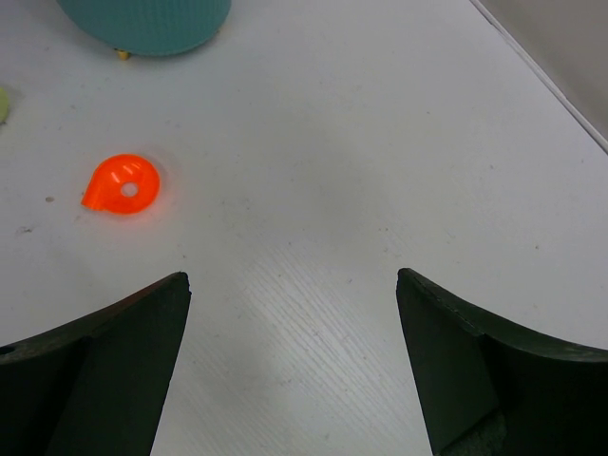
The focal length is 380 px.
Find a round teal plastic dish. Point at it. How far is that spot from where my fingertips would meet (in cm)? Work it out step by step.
Where the fingertips would meet: at (292, 279), depth ~ 14.9 cm
Round teal plastic dish: at (144, 28), depth ~ 28.1 cm
Forward = object depth - fingertip depth = 28.1 - 14.9 = 13.2 cm
Right of the fingertips ~ -11.7 cm
Down from the fingertips ~ -17.3 cm
Distance = sqrt(forward**2 + right**2 + down**2) = sqrt(13.2**2 + (-11.7)**2 + (-17.3)**2) = 24.7 cm
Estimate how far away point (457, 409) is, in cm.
9.0
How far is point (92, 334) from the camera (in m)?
0.09
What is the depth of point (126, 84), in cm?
31.6
